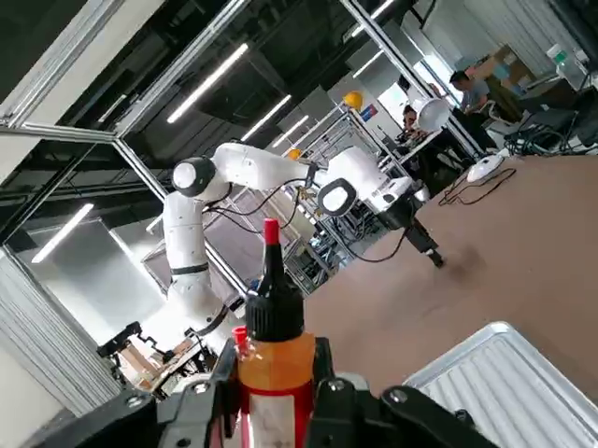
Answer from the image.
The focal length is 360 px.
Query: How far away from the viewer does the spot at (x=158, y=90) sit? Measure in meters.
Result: 1.587
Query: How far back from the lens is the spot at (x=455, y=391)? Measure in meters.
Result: 0.489
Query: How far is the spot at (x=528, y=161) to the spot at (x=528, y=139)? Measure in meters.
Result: 0.075
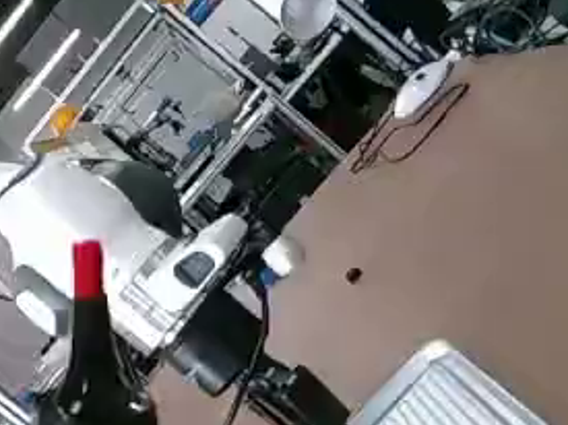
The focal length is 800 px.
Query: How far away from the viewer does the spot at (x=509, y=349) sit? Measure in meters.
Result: 0.678
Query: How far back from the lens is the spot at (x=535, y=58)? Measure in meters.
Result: 1.191
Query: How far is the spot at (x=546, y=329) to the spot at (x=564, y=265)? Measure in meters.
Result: 0.075
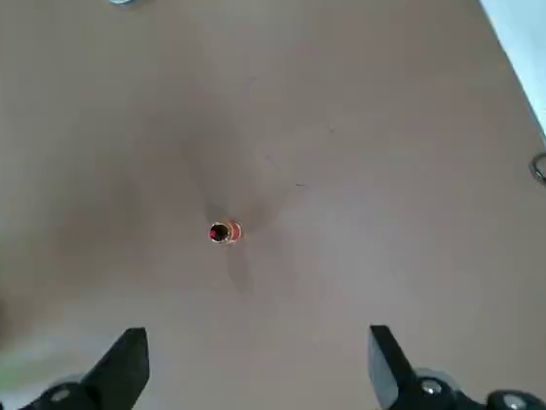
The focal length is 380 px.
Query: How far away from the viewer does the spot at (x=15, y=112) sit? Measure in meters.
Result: 0.653
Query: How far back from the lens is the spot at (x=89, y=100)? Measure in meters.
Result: 0.643
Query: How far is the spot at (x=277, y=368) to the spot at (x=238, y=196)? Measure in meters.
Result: 0.277
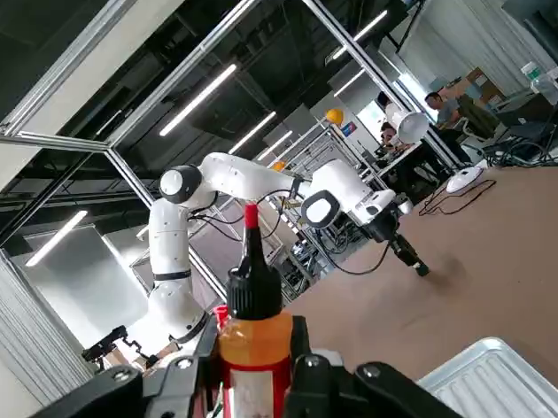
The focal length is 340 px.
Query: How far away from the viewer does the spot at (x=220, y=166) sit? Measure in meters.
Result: 0.939
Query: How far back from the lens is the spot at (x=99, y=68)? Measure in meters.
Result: 2.648
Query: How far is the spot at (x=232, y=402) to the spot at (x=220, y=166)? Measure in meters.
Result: 0.847
